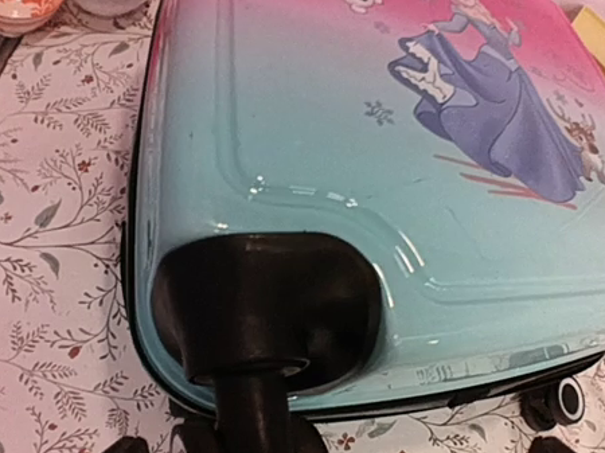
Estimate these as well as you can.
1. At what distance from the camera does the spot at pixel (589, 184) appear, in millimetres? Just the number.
245
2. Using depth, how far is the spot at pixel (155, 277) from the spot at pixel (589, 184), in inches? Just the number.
9.8
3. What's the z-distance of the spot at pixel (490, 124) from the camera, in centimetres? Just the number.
23.3
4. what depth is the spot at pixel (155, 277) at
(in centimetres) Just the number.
15.4
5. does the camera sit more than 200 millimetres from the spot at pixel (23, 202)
Yes.
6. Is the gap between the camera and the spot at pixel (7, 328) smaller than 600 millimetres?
Yes.
